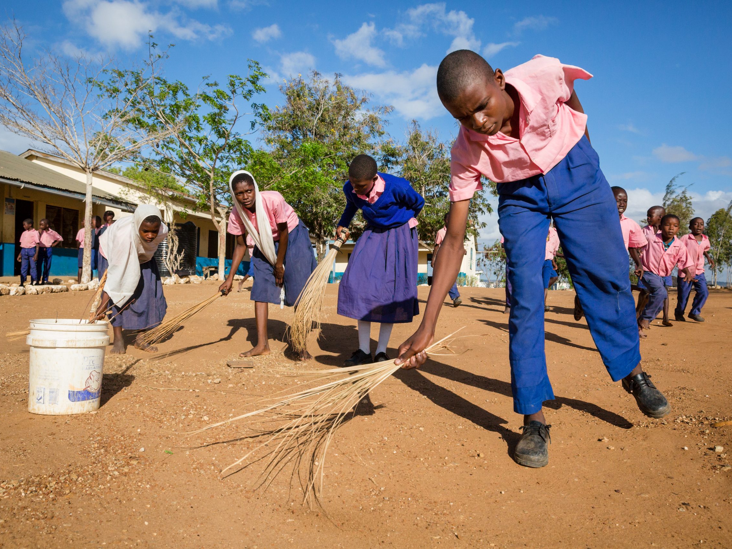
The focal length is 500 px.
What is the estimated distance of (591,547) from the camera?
1547 mm

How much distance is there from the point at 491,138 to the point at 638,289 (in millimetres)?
4876

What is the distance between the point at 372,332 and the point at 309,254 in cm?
165

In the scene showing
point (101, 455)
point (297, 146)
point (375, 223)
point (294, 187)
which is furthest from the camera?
point (297, 146)

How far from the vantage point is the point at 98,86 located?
1205 centimetres

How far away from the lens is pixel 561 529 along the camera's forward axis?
166 cm

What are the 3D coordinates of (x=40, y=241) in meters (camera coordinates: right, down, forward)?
(-6.78, -0.68, 10.73)

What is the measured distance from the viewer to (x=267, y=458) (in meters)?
2.22

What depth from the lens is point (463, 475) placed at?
2.06 m

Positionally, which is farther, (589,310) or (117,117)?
(117,117)

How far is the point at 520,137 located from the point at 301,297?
2620 mm

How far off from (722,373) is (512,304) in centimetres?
213

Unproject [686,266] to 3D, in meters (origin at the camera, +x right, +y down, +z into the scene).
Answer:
(4.38, -0.11, 6.74)

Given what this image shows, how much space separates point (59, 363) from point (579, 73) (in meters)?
2.91

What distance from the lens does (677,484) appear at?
6.11ft

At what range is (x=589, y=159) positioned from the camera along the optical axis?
2238 millimetres

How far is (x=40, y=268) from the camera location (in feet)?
38.7

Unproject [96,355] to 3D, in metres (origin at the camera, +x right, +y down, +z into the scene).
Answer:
(-1.44, 0.43, 2.74)

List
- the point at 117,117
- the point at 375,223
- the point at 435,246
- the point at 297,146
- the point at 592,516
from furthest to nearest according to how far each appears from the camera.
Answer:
the point at 297,146
the point at 117,117
the point at 435,246
the point at 375,223
the point at 592,516

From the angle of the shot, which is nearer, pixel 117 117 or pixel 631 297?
pixel 631 297

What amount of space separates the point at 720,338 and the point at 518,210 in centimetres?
406

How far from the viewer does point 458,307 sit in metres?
8.76
